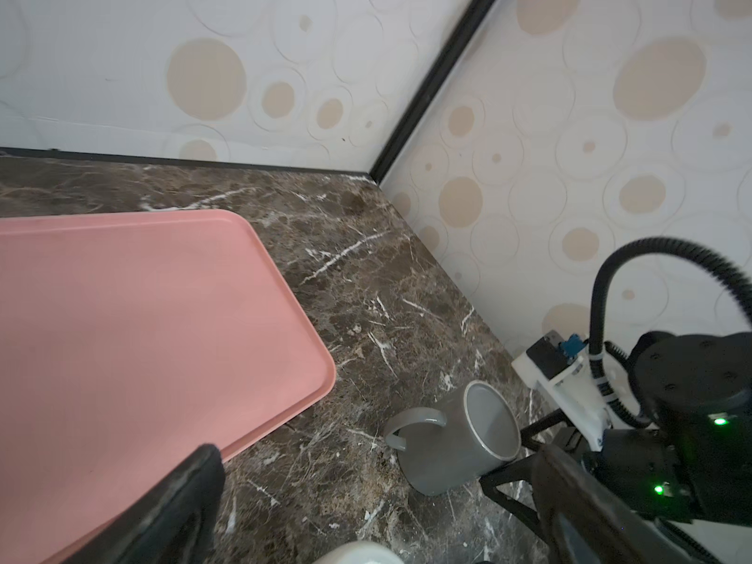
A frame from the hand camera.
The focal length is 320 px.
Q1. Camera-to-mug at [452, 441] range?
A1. About 12.0 inches.

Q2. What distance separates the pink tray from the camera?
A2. About 11.0 inches.

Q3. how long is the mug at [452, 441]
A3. About 5.2 inches.

